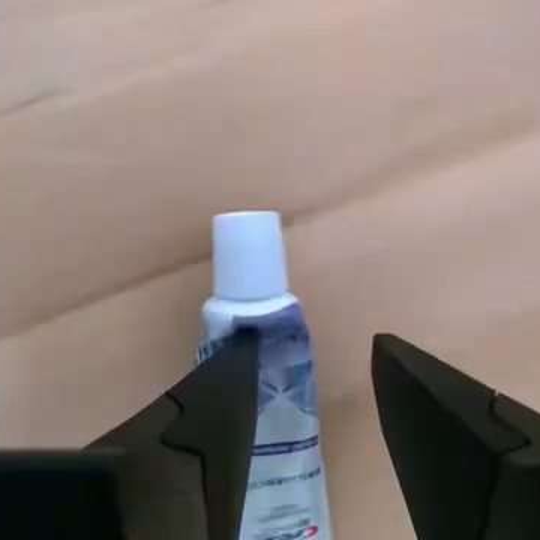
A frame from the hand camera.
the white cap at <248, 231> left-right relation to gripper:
Left
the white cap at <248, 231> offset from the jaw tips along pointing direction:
12 millimeters
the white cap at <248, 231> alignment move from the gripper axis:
Left: 16 millimeters / up: 26 millimeters
